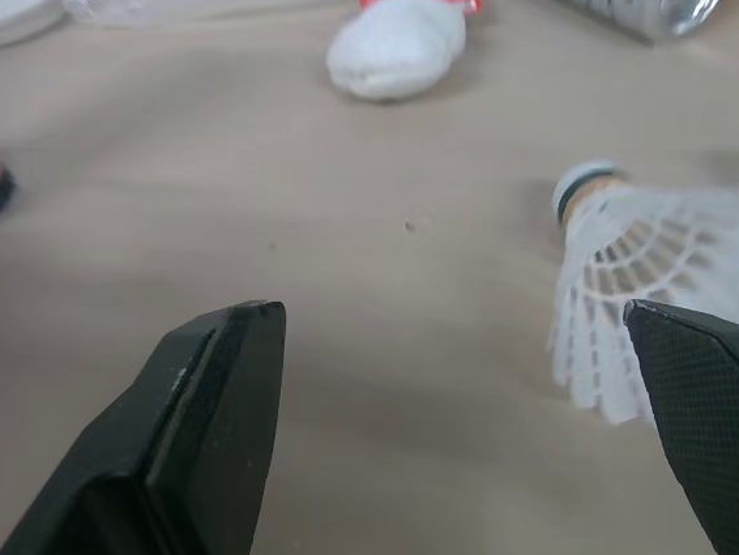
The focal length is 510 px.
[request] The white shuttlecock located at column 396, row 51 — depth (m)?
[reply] Roughly 0.242 m.
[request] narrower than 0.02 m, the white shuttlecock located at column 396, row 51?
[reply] No
